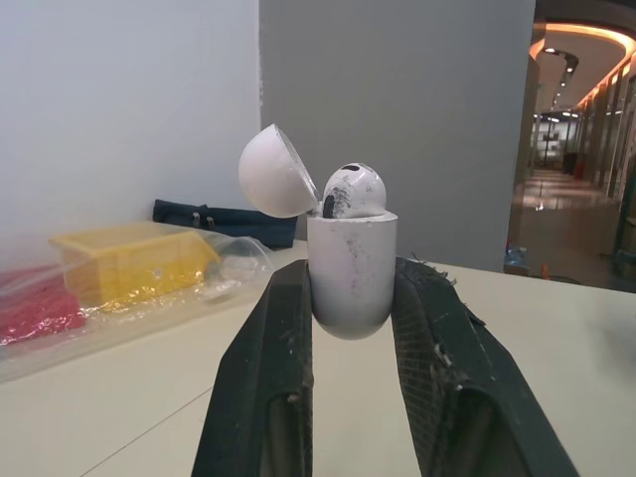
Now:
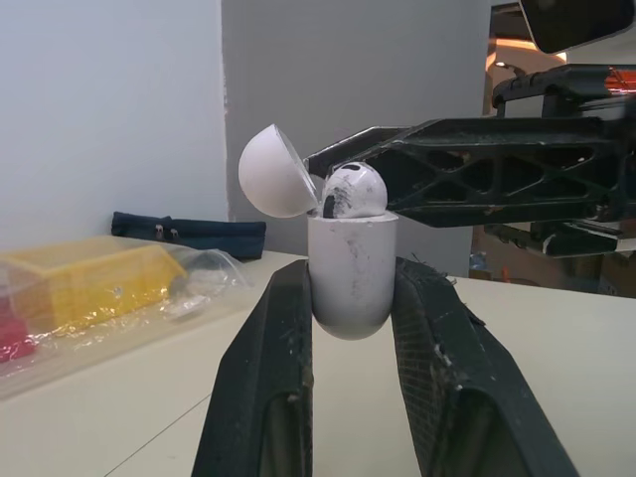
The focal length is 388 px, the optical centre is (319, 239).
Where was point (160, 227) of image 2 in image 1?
[197, 214]
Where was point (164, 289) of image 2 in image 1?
[199, 272]
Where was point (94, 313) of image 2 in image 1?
[137, 291]
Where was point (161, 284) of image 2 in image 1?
[196, 268]
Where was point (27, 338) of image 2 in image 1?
[79, 311]
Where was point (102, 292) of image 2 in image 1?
[144, 273]
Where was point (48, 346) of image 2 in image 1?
[96, 319]
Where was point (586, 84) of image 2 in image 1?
moved
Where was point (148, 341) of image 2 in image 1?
[184, 319]
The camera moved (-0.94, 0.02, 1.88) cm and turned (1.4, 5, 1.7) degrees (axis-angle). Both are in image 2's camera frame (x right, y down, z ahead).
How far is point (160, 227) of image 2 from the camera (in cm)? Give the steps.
Same point in image 1: (197, 214)
Lens distortion: small
With the camera's turn undone = (197, 214) rotated by (-1.4, -5, -1.7) degrees = (158, 227)
Shift in x = 158 - 160 = -2 px, too small to triangulate
Estimated depth ~ 67.5 cm
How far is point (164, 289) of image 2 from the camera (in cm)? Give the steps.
Same point in image 1: (199, 272)
Lens distortion: small
With the camera's turn undone = (199, 272) rotated by (-1.4, -5, -1.7) degrees = (162, 287)
Shift in x = 162 - 164 = -2 px, too small to triangulate
Estimated depth ~ 49.2 cm
